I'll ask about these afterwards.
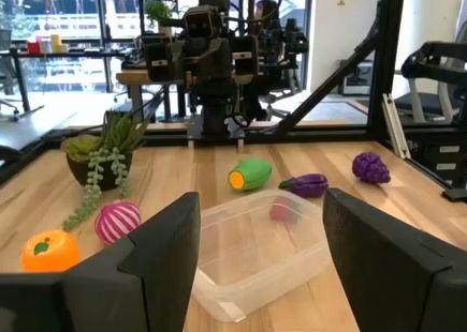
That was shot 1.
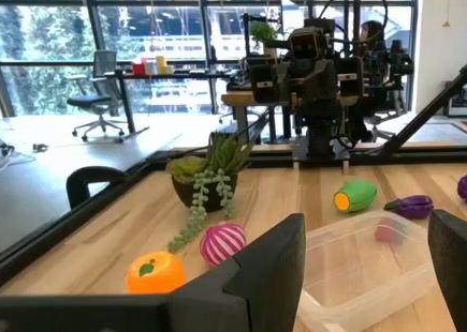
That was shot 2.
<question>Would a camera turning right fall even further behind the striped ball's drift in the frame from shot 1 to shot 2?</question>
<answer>no</answer>
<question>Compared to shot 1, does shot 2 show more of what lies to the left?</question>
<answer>yes</answer>
